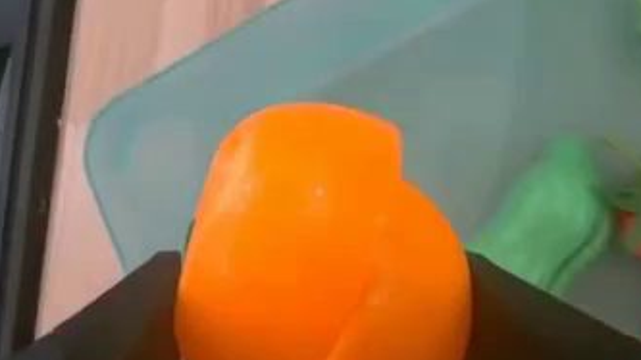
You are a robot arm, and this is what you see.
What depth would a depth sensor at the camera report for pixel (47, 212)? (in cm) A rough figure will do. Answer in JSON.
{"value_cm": 27}

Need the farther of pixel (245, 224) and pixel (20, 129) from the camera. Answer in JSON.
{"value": "pixel (20, 129)"}

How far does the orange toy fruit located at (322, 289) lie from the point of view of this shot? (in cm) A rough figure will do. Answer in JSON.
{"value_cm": 8}

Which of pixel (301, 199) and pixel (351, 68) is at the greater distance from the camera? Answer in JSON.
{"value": "pixel (351, 68)"}

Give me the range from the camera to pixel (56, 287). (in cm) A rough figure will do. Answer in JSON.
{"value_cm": 26}

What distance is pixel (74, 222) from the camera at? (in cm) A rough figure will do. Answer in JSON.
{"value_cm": 26}

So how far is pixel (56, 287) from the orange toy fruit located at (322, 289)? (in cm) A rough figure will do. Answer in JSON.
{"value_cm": 22}

